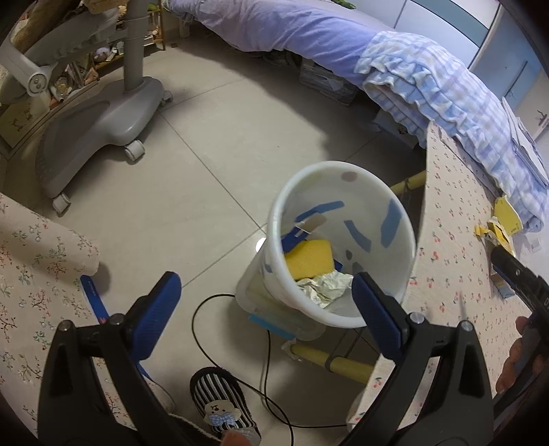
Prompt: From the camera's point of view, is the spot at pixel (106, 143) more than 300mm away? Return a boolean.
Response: True

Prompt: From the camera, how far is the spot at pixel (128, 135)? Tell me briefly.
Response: 500mm, roughly.

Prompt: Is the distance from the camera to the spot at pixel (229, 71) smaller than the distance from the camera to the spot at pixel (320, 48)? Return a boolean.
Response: False

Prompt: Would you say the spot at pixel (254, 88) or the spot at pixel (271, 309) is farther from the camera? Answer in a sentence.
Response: The spot at pixel (254, 88) is the farther one.

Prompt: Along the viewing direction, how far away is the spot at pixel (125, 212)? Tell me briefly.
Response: Roughly 487mm.

